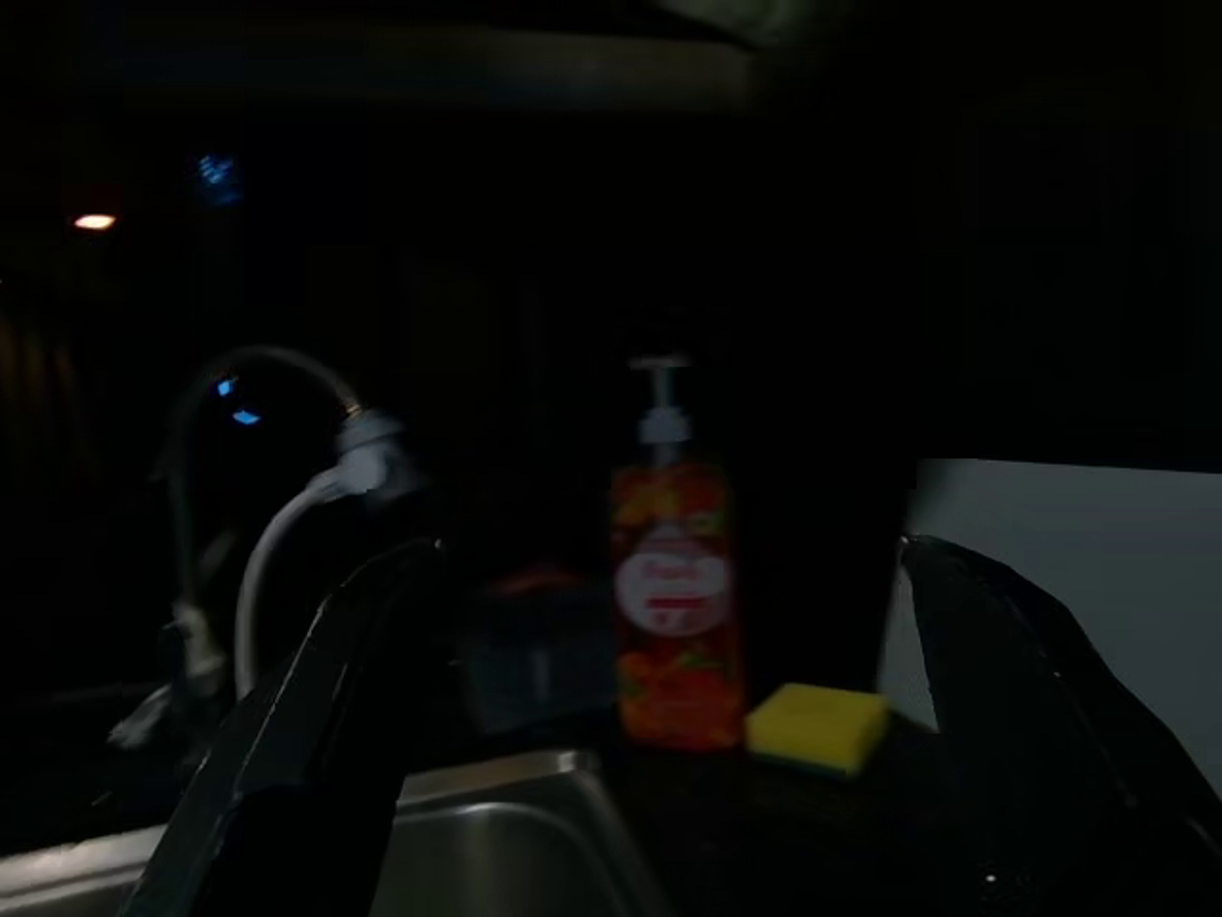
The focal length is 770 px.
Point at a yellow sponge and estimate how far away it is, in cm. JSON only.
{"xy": [820, 726], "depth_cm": 48.6}
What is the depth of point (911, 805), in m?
0.440
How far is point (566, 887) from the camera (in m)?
0.471
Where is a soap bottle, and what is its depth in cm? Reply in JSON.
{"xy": [673, 612], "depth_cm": 50.2}
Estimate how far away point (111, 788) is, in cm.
51.8
